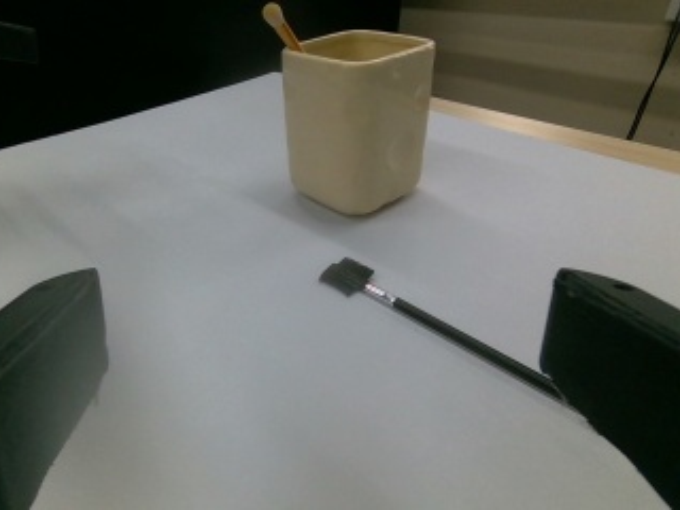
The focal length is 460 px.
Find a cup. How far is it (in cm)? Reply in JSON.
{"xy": [360, 77], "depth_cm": 27.2}
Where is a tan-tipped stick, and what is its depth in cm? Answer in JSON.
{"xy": [290, 37], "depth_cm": 30.6}
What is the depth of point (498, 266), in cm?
27.8
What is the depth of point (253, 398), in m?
0.215
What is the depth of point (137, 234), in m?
0.339
